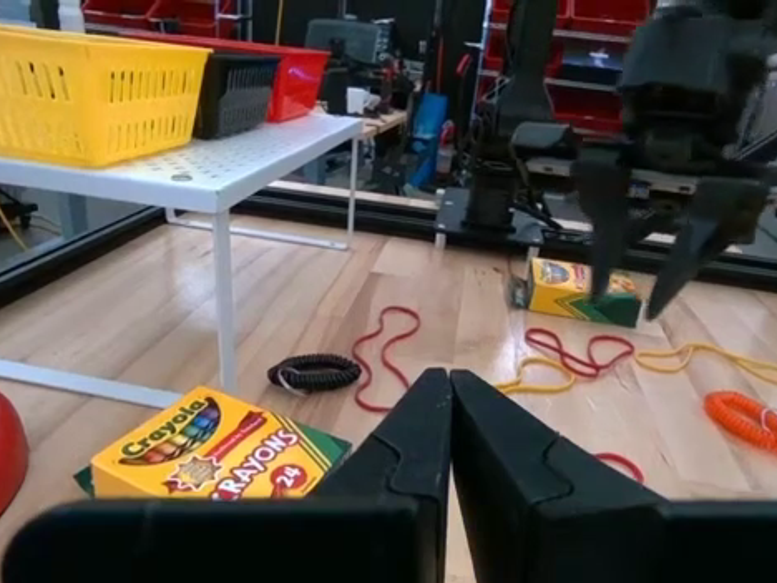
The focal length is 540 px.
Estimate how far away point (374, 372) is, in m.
0.376
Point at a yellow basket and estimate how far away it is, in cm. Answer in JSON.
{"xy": [19, 92], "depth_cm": 24.9}
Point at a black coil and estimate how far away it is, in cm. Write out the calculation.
Location: (321, 372)
Edges: (268, 378), (358, 368)
Apparent size = √((358 - 268)² + (378 - 368)²) = 91 px
True size ≈ 6.0 cm
Depth = focal length · true size / apparent size = 540 · 6.0 / 91 = 35.6 cm
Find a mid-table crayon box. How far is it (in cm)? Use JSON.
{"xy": [218, 449], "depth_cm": 25.3}
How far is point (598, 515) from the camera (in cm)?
4.4
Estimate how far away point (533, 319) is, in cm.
47.6
